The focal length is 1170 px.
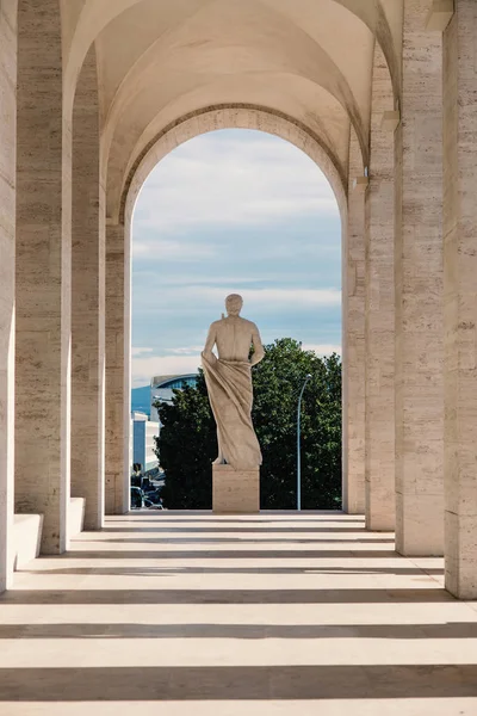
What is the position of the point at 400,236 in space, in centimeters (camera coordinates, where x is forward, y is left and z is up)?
(1441, -199, 149)

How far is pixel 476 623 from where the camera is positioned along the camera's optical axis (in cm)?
920

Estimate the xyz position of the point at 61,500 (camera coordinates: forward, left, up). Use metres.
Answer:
(14.11, 2.14, -1.72)

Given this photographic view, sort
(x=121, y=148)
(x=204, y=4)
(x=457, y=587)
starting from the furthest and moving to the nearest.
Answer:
1. (x=121, y=148)
2. (x=204, y=4)
3. (x=457, y=587)

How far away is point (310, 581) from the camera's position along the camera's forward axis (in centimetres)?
1165

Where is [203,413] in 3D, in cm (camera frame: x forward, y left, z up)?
(4728, 142, -224)

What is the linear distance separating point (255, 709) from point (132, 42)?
44.3ft

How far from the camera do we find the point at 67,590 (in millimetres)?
11031

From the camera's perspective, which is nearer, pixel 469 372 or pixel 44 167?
pixel 469 372

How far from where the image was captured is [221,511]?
2145cm

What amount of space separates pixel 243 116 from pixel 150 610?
49.9ft

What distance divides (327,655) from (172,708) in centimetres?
177

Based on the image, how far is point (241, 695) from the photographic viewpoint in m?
6.72

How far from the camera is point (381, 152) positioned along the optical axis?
60.7 ft

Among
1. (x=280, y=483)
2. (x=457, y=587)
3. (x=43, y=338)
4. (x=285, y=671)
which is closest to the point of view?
(x=285, y=671)

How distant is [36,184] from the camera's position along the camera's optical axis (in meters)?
14.3

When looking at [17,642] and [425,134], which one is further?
[425,134]

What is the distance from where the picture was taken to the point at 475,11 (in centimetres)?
1097

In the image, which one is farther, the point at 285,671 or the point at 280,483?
the point at 280,483

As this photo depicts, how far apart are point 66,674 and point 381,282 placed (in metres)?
12.2

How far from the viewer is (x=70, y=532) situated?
1634 centimetres

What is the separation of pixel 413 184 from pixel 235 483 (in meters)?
8.56

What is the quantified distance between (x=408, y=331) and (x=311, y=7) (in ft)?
19.9
